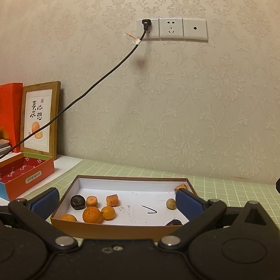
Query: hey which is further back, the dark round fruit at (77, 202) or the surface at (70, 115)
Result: The surface at (70, 115)
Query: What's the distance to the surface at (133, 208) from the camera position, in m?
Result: About 0.438 metres
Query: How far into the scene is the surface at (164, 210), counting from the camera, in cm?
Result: About 43.4 centimetres
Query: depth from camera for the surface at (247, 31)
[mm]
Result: About 486 millimetres
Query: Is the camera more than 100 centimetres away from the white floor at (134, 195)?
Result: No
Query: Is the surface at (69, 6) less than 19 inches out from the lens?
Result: No
